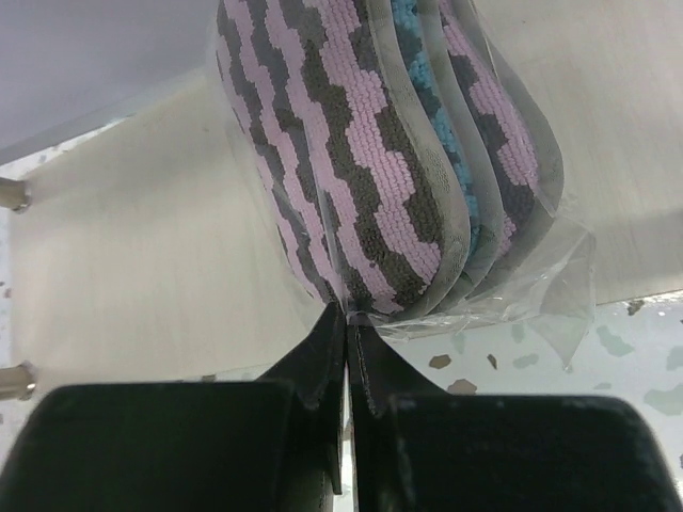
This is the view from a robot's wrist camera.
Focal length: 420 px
Find the depth of the point at (609, 218). A rough figure will do. Tell me briefly. It's roughly 18 cm from the lens.
Depth comparison between the point at (431, 122) and the point at (518, 61): which is farther? Tell me briefly. That's the point at (518, 61).
Say the depth of the point at (149, 313). A rough figure will do. Tell me briefly. It's about 28 cm away.
